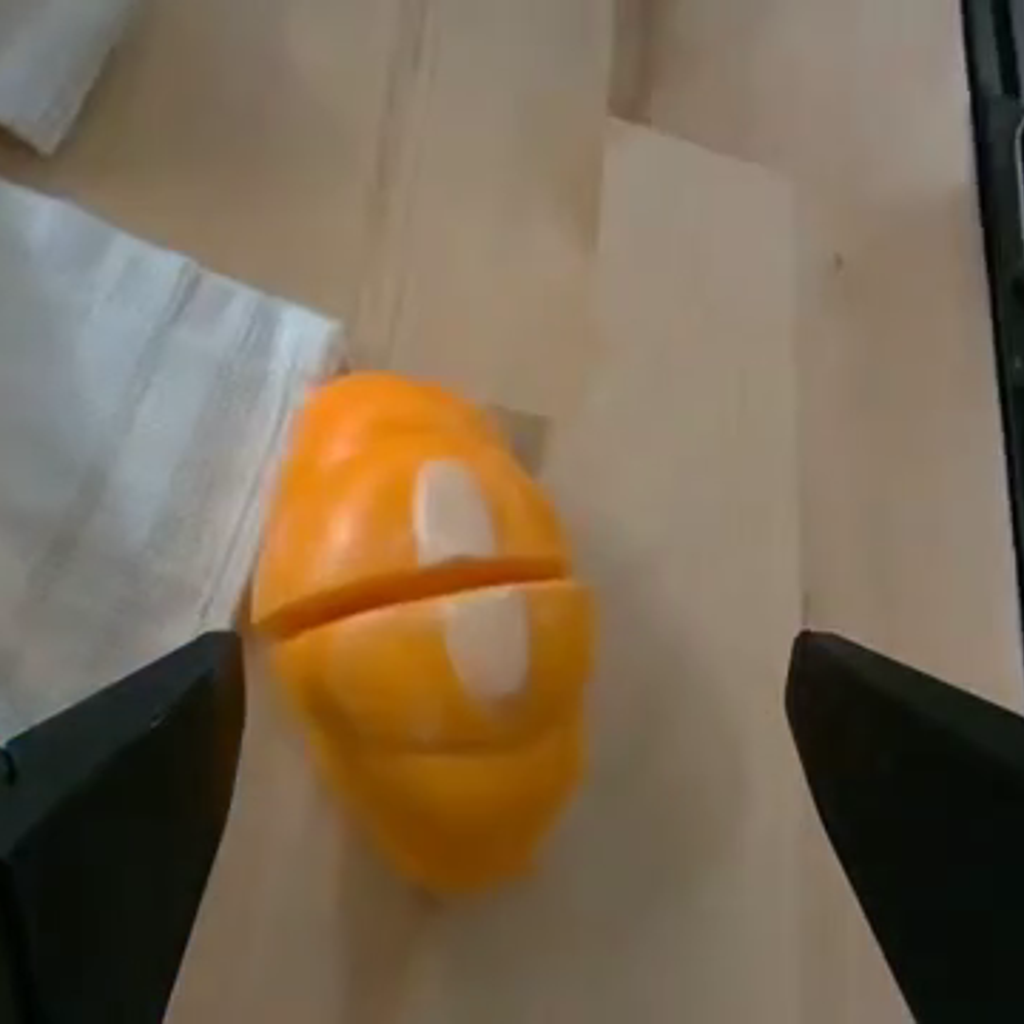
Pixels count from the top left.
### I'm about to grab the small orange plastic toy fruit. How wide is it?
approximately 4 centimeters

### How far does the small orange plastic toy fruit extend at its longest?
approximately 7 centimeters

